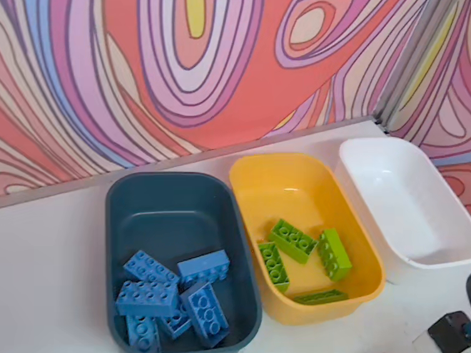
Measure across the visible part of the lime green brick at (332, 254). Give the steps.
Physical span ≈ 6.8 cm
Endpoints: (323, 231), (343, 278)
Span in pixels = √((343 - 323)² + (278 - 231)²) = 51 px
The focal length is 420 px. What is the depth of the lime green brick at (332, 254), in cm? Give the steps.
Depth = focal length · physical span / span in pixels = 420 · 6.8 / 51 = 56.0 cm
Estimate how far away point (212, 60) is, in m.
0.619
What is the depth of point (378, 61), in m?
0.795
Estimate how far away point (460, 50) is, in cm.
74.3
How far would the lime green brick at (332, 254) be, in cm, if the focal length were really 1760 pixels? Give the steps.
Depth = focal length · physical span / span in pixels = 1760 · 6.8 / 51 = 234.7 cm
